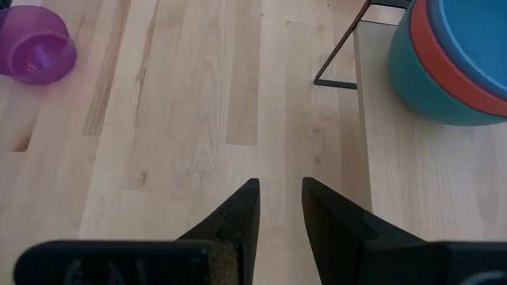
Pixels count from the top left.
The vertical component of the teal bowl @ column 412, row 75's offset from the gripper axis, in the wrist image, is 34 mm up.
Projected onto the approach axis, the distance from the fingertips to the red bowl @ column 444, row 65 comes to 109 mm.
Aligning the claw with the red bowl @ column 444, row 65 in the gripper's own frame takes 135 mm right and 45 mm up.
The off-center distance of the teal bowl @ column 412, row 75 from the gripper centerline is 131 mm right.
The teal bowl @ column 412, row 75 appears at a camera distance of 228 mm.
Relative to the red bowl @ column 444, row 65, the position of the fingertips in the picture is lower.
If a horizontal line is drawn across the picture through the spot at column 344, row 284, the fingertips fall above it.
